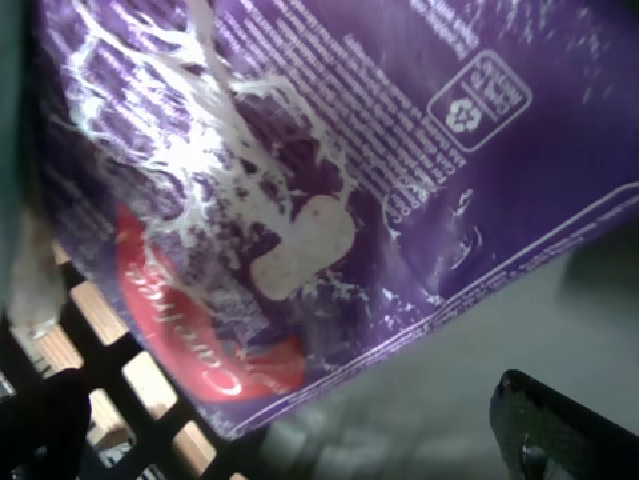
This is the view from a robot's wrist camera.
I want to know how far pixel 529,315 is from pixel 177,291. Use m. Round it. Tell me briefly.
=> About 0.10 m apart.
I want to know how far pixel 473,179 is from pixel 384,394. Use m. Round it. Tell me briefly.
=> About 0.11 m apart.
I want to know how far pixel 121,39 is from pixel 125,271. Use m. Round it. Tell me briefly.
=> About 0.06 m apart.
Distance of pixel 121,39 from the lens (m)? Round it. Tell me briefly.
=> It's about 0.07 m away.
